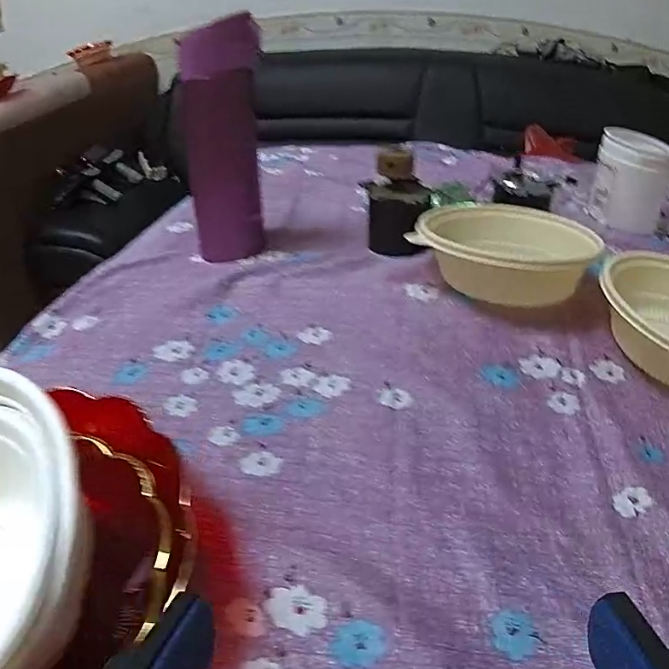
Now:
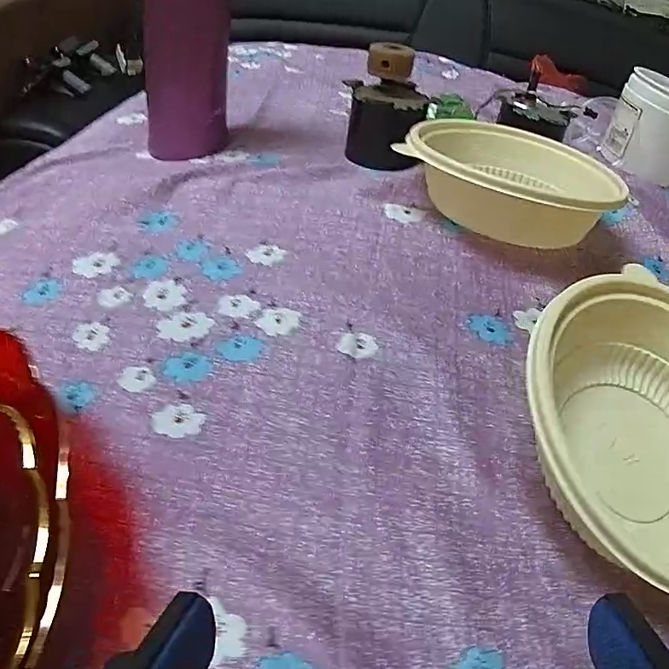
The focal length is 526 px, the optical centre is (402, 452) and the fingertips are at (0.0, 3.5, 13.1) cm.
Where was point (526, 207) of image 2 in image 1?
[521, 274]
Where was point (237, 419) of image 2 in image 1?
[308, 459]
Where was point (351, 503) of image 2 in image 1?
[402, 512]
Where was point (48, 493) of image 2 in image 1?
[170, 515]
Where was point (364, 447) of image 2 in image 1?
[408, 472]
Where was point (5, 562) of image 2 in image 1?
[127, 570]
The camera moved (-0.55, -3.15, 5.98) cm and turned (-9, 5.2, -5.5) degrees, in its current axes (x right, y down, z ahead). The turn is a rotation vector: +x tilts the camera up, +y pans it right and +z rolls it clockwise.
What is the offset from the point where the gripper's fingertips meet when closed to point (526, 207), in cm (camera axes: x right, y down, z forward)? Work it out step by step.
Same point in image 1: (521, 274)
Lens distortion: too large to triangulate
Depth ≈ 25.9 cm
Right of the camera ≈ 6.8 cm
Down from the camera ≈ -13.3 cm
From the fingertips = (right, down, depth) - fingertips = (6.8, -13.3, 25.9) - (0.0, 3.5, 13.1) = (6.8, -16.8, 12.8) cm
Would the fingertips close on that exact spot? no
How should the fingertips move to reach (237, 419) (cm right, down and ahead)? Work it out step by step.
Same point in image 1: (308, 459)
Lens distortion: small
Corrected for the turn = (308, 459) rotated by (9, -5.2, 5.5) degrees = (260, 363)
Parallax in y = 363 - 419 = -56 px
Pixels from centre = 363 - 452 = -89 px
Depth = (focal length * move down - pixels from centre * move ahead) / parallax = (526 * (-3.15) - (-89) * 5.98) / (-56) = (-1656.9 - (-532.22)) / (-56) = -1124.68 / (-56) = 20.1 cm
Right of the camera ≈ -6.6 cm
Down from the camera ≈ -1.3 cm
From the fingertips = (right, down, depth) - fingertips = (-6.6, -1.3, 20.1) - (0.0, 3.5, 13.1) = (-6.6, -4.8, 7.0) cm
Would the fingertips close on that exact spot? no
